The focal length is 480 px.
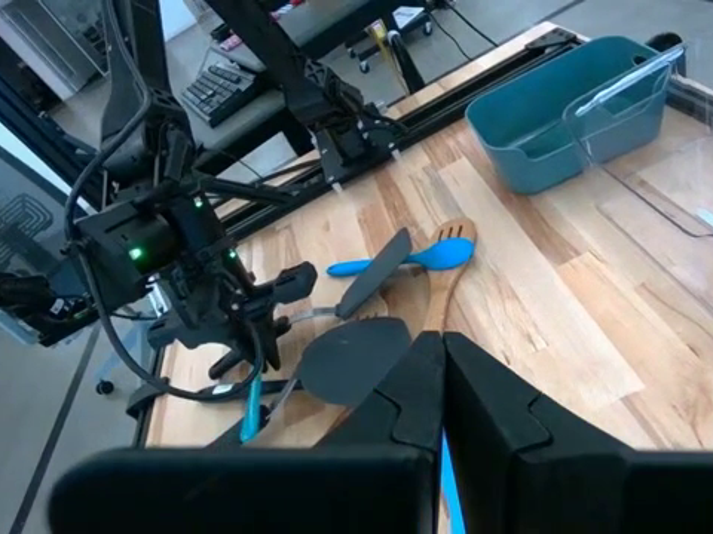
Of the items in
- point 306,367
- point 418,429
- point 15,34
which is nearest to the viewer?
point 418,429

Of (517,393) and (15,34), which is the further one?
(15,34)

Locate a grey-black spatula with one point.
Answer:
[345,361]

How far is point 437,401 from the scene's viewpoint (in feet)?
0.231

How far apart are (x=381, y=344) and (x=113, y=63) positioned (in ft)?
1.162

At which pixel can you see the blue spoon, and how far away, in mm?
[443, 255], 526 mm

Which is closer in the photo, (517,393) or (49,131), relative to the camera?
(517,393)

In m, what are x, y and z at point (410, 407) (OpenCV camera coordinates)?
(0.008, 0.020, 0.068)

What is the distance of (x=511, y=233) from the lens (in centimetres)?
52.1

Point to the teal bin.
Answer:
(568, 110)

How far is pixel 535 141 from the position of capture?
1.965 feet

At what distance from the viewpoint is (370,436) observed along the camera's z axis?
0.060 metres

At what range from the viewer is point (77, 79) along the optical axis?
5321 millimetres

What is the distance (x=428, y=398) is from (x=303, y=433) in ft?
1.407

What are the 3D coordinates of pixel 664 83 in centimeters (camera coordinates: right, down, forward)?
(31.6, -18.8, 46.6)

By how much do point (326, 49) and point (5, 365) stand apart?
3066 millimetres

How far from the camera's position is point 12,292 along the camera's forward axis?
0.819 metres

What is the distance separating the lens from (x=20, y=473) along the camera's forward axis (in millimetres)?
2224

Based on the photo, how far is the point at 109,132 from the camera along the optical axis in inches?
17.68

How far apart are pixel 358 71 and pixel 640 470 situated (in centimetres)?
384.8
